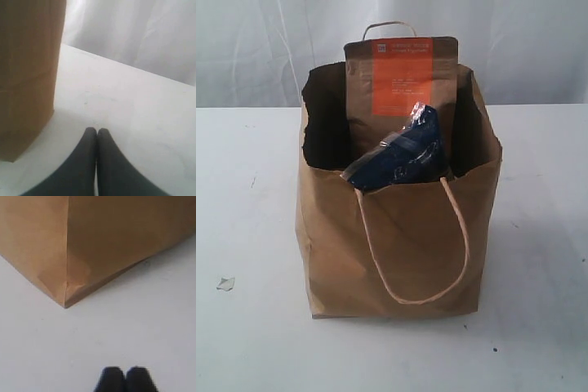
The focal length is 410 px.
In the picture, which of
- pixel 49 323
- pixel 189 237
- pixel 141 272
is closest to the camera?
pixel 49 323

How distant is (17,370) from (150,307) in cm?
11.9

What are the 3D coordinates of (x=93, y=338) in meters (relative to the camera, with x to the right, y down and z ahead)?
(-0.003, 0.033, 0.299)

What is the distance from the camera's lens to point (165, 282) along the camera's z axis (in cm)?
35.7

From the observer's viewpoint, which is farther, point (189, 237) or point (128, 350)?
point (189, 237)

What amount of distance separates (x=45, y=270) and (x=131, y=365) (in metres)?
0.09

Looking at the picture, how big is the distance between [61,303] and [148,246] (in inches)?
3.58

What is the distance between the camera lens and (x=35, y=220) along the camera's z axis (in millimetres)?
281

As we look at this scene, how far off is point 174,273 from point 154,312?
58 millimetres

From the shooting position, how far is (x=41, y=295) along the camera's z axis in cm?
32.6

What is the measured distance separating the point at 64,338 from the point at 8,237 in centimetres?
9.3

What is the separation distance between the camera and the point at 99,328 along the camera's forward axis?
0.31 meters

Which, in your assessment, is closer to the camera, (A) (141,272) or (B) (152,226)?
(B) (152,226)

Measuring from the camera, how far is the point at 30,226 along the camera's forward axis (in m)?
0.29

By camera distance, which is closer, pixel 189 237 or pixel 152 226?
pixel 152 226

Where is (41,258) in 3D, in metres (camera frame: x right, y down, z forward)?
(-0.042, -0.026, 0.303)

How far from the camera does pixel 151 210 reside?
31.5cm

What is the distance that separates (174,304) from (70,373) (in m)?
0.11

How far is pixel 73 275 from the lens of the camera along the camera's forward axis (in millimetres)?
295

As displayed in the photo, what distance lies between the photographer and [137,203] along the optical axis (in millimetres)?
298

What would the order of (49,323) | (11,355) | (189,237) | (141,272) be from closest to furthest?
(11,355) < (49,323) < (141,272) < (189,237)

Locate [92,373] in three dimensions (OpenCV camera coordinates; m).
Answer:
(-0.004, 0.054, 0.276)

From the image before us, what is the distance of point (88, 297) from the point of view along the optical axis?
13.01 inches
